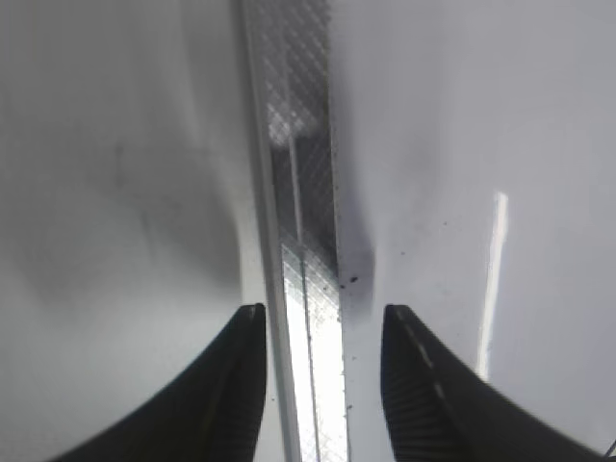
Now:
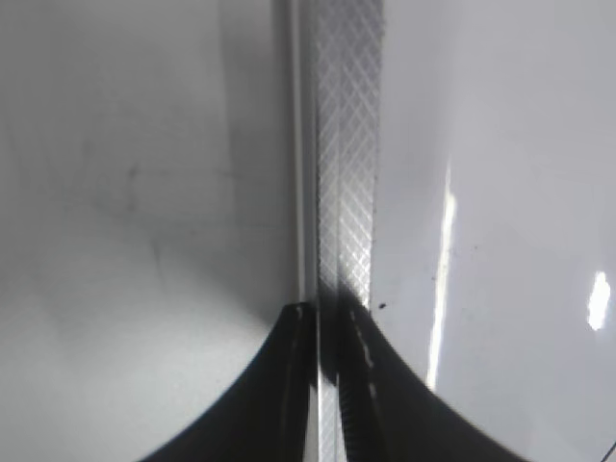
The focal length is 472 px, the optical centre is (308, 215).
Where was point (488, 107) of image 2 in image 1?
[477, 89]
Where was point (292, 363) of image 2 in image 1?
on the gripper
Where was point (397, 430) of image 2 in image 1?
on the gripper
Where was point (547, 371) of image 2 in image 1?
[554, 351]
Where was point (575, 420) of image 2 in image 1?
[587, 402]
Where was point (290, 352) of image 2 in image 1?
on the gripper
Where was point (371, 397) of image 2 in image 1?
on the gripper
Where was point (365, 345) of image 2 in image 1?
on the gripper
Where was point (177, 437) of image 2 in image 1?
on the gripper
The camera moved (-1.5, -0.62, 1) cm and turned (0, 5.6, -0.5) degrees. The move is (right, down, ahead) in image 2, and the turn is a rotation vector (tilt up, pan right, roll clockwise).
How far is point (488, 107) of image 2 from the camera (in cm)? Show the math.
Same point in image 1: (477, 89)
Lens distortion: small
Without the rotation = (477, 89) rotated by (0, -5.6, 0.5) degrees = (428, 94)
Shift in x = 428 − 488 = -60 px
Pixels from centre = 428 − 308 = 120 px
Depth = (focal length × move right − pixels from centre × move ahead) / shift = (472 × (-1.5) − 120 × 1) / (-60) = (-708 − 120) / (-60) = -828 / (-60) = 13.8 cm
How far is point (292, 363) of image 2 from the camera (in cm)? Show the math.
Same point in image 1: it moves with the camera, so can't triangulate
Depth ≈ 8.9 cm
